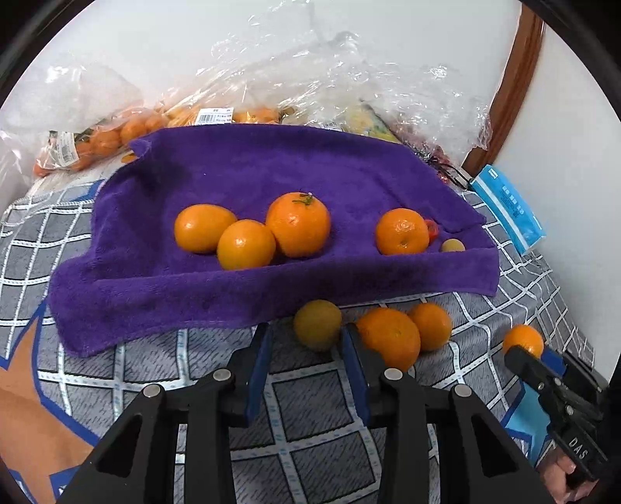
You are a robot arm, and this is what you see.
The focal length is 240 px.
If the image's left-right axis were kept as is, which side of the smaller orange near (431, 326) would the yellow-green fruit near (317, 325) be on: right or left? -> left
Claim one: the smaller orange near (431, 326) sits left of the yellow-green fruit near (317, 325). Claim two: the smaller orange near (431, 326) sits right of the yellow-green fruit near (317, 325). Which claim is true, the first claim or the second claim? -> the second claim
